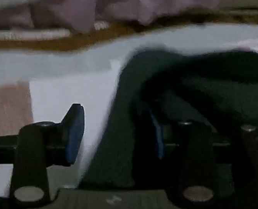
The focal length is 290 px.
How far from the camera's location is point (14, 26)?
23.3 centimetres

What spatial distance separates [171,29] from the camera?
0.270 metres

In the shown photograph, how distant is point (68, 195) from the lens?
0.067 meters

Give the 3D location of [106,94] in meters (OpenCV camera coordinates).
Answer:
(-0.018, -0.008, 0.232)

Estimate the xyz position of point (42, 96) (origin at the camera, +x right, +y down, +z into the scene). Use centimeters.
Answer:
(-6.8, -0.5, 22.2)

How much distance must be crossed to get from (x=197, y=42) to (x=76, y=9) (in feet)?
0.391

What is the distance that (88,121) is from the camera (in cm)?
21.9

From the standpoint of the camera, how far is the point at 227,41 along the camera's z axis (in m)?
0.276

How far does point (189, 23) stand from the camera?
276mm

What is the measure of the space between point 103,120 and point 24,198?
0.521ft

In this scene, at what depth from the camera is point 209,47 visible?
0.882 feet

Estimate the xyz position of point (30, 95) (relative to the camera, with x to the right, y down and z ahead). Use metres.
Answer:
(-0.077, -0.006, 0.220)

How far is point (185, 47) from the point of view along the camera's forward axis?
0.265 meters

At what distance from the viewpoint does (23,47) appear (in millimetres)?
236
